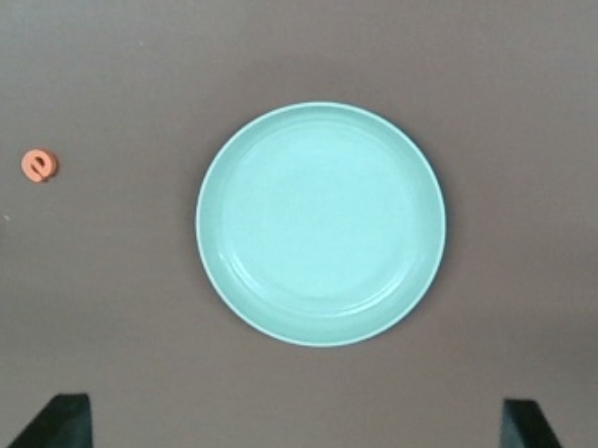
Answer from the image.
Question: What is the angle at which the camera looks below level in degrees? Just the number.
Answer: 76

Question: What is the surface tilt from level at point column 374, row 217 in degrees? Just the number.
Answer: 1

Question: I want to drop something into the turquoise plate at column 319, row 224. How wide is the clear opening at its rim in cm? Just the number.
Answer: 19

